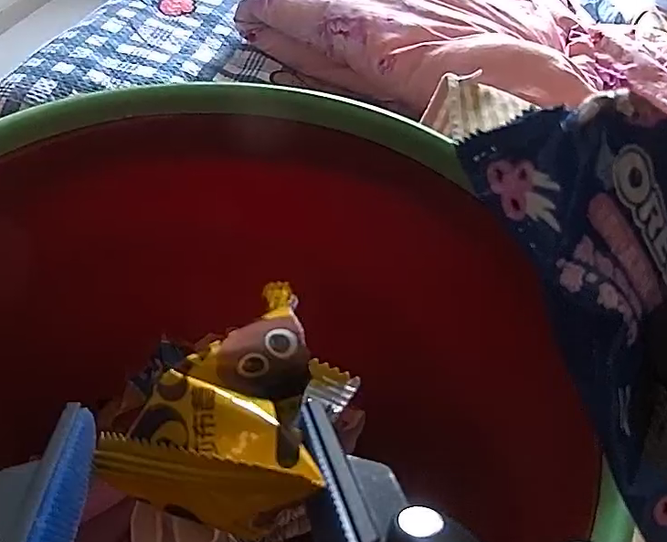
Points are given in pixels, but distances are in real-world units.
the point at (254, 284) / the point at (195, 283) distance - 0.026 m.
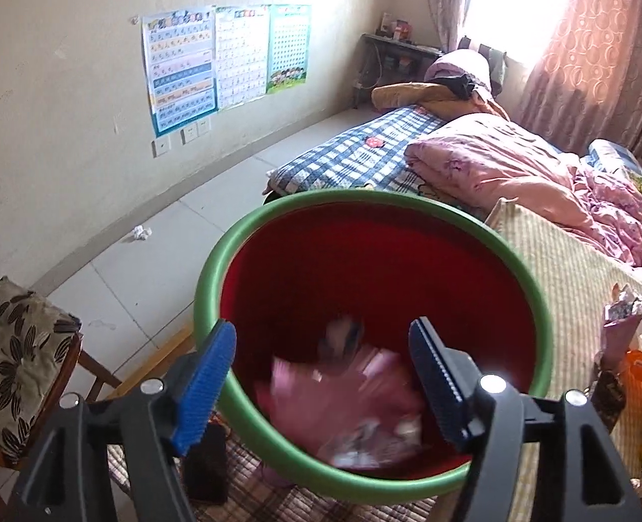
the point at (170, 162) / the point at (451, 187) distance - 1.250 m.
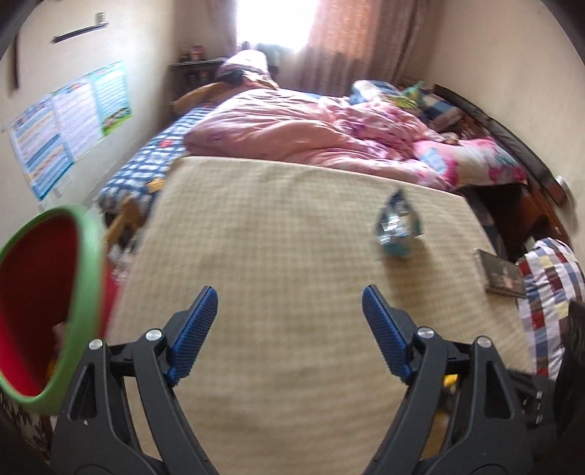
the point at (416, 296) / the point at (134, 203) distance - 0.846 m.
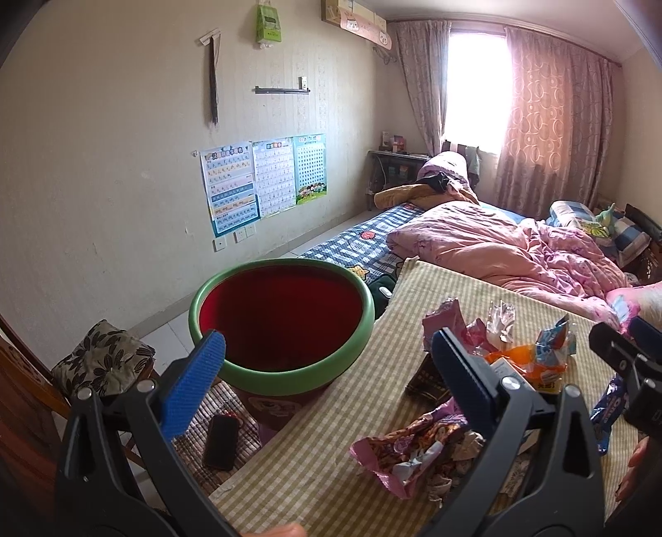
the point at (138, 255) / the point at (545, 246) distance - 2.257 m.
